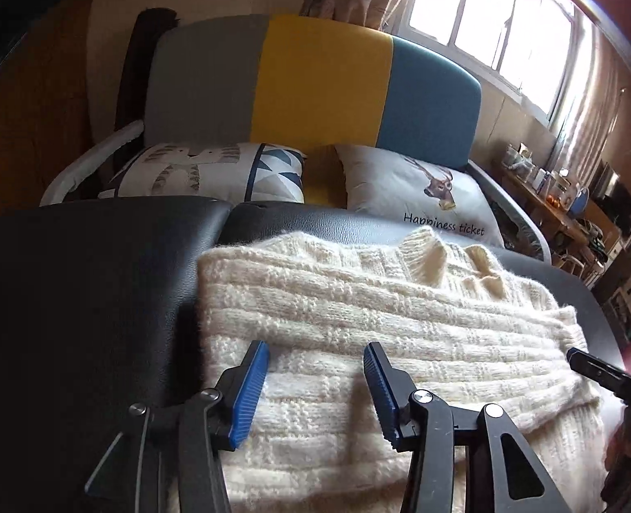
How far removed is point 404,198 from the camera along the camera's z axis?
575 millimetres

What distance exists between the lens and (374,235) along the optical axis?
0.27 meters

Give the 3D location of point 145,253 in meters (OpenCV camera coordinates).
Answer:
(-0.157, -0.007, 0.194)

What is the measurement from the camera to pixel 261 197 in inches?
19.15

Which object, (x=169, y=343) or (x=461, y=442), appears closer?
(x=461, y=442)

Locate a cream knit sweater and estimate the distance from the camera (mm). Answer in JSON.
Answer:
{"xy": [355, 320], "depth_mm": 137}

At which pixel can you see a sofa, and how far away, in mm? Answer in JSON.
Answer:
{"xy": [315, 96], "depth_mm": 627}

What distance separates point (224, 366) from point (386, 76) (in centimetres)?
82.8

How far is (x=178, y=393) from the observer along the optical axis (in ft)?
0.40

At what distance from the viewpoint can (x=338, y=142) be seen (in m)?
0.71

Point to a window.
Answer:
[498,38]

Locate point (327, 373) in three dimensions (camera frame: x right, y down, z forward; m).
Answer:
(0.006, 0.058, 0.116)

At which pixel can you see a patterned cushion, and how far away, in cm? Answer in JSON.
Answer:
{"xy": [209, 174], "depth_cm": 47.8}

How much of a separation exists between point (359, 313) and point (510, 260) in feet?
1.11

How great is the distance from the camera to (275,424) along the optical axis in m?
0.09

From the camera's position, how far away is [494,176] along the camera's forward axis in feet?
3.47

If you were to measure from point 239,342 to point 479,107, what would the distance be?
1042 mm

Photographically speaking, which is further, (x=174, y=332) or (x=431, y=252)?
(x=431, y=252)

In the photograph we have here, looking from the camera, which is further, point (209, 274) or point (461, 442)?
point (209, 274)

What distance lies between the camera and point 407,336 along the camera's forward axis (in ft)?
0.46

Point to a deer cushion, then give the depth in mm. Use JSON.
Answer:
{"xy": [420, 190], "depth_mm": 594}

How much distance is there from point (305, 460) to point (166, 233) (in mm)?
225
